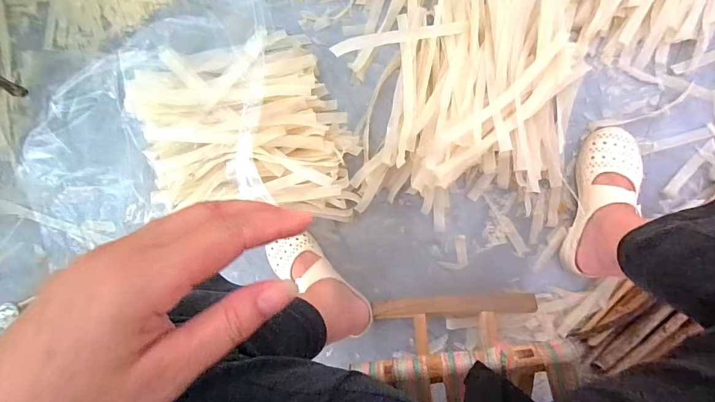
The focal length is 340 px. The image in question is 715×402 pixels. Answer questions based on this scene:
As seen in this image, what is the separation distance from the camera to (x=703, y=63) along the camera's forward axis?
56.1 centimetres

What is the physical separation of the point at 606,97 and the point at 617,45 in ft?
0.268

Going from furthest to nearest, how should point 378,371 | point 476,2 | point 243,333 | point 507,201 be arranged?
point 507,201 > point 476,2 > point 378,371 > point 243,333

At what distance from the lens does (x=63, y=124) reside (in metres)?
0.640

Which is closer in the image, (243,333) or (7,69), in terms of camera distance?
(243,333)

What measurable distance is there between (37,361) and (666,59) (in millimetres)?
812

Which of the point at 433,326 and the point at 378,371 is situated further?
the point at 433,326

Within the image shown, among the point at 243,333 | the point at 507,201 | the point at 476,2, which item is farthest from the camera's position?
the point at 507,201

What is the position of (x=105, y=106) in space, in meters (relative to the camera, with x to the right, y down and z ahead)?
(-0.450, -0.168, 0.617)

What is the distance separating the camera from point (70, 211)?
66.2cm

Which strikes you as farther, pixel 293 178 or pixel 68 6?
pixel 68 6

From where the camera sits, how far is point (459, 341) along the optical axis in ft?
1.997

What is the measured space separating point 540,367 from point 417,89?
0.428 meters

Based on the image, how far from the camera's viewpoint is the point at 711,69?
22.10 inches

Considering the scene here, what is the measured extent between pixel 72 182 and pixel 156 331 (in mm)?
712

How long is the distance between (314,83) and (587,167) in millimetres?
465

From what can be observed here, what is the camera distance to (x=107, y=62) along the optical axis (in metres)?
0.633

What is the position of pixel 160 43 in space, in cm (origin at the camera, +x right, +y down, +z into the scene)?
(-32.1, -25.8, 56.3)

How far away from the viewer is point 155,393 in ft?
0.447

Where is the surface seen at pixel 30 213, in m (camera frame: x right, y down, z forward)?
(-0.633, 0.024, 0.668)

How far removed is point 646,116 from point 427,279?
45.3 centimetres

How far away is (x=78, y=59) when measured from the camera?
64.7cm

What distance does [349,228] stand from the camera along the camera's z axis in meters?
0.617
